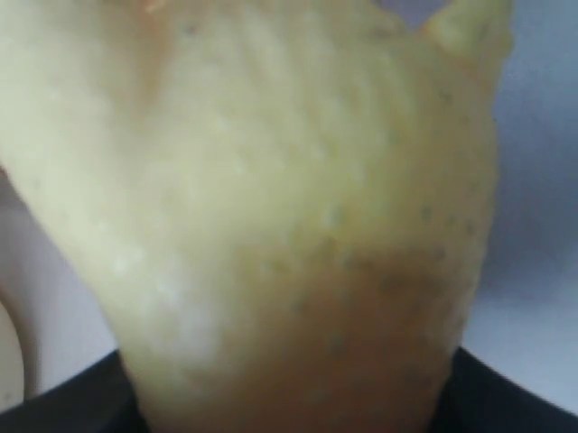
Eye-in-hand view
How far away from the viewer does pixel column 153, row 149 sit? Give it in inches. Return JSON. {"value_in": 2}
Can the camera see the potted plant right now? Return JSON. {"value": false}
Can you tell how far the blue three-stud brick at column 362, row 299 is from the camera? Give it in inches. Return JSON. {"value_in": null}
